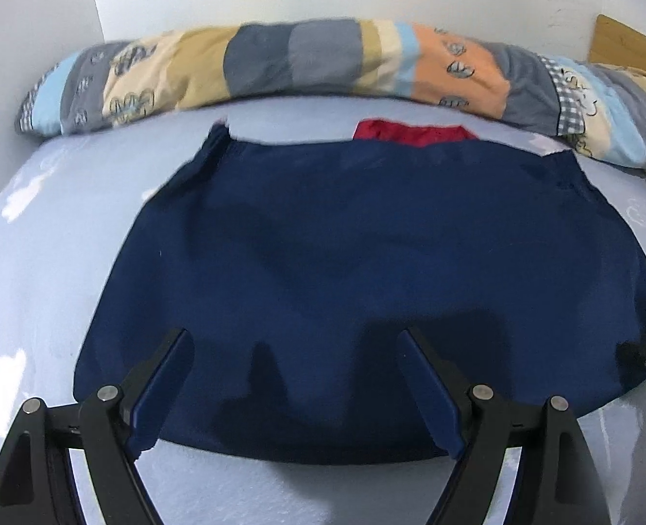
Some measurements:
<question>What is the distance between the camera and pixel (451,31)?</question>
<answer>68.9 centimeters</answer>
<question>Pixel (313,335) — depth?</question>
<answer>17.0 centimeters</answer>
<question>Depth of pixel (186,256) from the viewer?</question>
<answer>20.7 centimeters</answer>
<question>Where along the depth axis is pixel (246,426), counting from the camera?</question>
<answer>13.8 centimeters</answer>
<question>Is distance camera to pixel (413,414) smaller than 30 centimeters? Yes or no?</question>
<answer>yes</answer>
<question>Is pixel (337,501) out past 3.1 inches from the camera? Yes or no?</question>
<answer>yes</answer>
